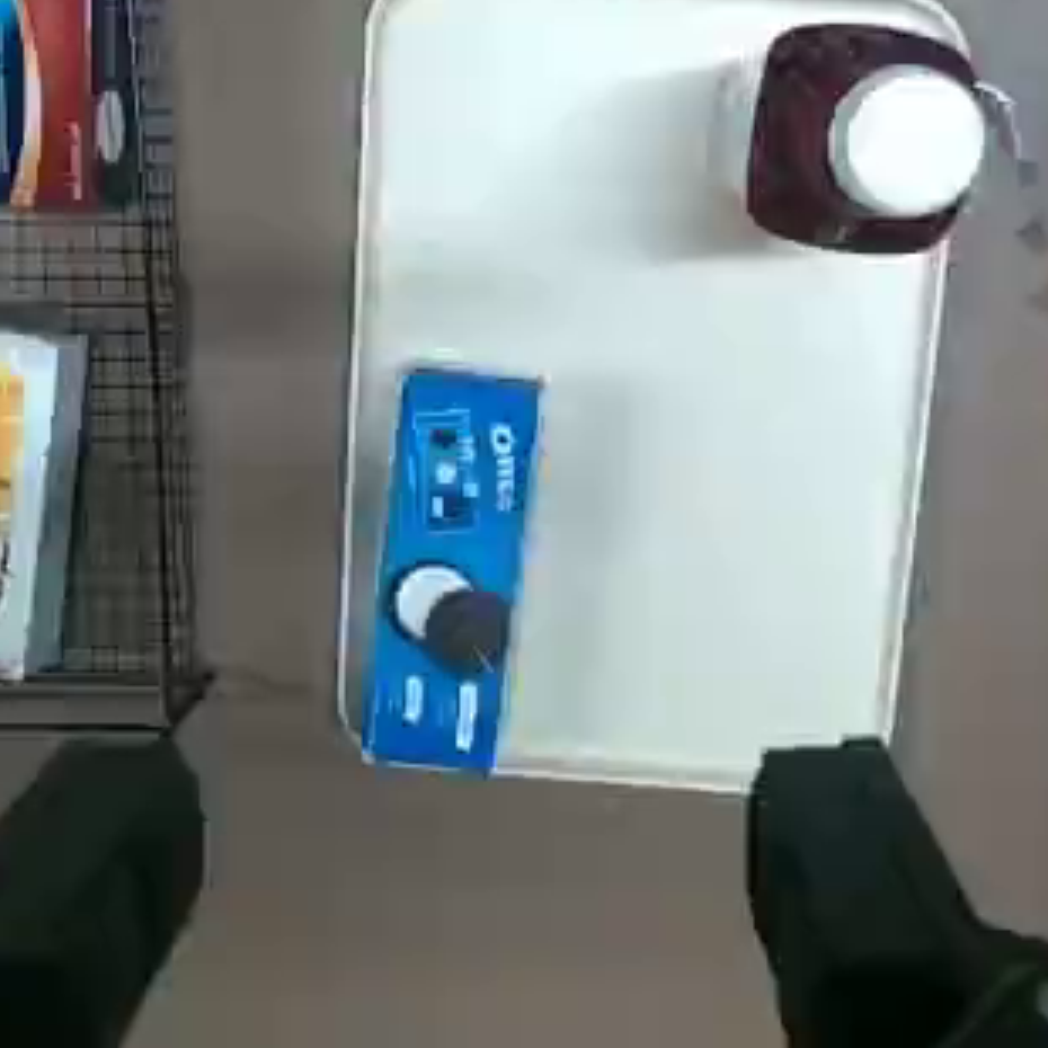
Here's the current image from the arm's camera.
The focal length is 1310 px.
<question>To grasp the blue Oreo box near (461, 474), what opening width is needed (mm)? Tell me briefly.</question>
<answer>Probably around 62 mm.</answer>
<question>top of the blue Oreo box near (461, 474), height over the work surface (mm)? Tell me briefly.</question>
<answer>It reaches 63 mm.</answer>
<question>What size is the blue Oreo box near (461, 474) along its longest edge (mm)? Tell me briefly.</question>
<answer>My estimate is 178 mm.</answer>
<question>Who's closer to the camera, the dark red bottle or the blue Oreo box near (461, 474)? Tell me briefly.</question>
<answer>The dark red bottle sits closer.</answer>
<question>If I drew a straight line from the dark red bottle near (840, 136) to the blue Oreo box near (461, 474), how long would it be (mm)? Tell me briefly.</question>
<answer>Estimated: 266 mm.</answer>
